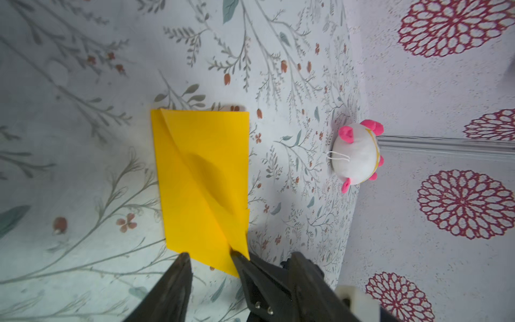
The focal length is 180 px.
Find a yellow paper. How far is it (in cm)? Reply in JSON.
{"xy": [201, 141], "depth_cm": 15.3}
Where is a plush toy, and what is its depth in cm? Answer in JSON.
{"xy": [356, 159], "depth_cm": 34.9}
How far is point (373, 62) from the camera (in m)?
0.48
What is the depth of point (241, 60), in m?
0.18
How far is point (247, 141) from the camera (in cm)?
19.4
